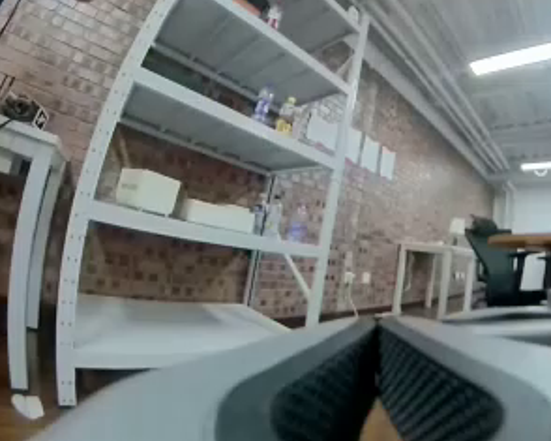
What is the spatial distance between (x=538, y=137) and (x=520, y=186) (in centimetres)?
121.6

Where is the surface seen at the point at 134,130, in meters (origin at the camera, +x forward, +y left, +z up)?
(1.350, 0.709, 0.416)

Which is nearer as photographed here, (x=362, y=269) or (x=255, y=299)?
(x=255, y=299)

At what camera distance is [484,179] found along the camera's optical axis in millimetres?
4022

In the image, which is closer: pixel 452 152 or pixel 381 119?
pixel 381 119

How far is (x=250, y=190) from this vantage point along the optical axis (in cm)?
169.2

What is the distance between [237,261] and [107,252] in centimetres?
66.9

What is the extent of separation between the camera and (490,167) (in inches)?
153.63

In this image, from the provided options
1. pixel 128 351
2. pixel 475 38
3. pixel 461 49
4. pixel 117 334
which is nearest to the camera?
pixel 128 351

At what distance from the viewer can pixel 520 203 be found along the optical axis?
3.737 m

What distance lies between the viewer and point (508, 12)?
1.522 meters

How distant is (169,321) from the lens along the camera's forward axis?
1197mm

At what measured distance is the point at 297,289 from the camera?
1911 millimetres

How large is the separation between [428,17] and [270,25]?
2049 millimetres

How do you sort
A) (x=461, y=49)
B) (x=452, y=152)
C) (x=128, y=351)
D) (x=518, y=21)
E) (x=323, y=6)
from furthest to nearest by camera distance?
(x=452, y=152) → (x=461, y=49) → (x=518, y=21) → (x=323, y=6) → (x=128, y=351)

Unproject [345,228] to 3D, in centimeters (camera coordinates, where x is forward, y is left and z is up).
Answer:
(213.5, -53.2, -6.4)

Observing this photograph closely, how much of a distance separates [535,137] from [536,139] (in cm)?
4.1

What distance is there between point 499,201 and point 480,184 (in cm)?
71.1

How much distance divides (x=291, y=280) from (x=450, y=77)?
7.975 feet

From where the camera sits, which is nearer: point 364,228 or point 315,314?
point 315,314

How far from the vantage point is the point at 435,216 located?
9.757ft

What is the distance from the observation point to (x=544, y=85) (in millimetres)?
1916

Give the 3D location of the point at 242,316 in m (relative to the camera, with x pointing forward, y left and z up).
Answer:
(1.455, 0.174, -0.480)
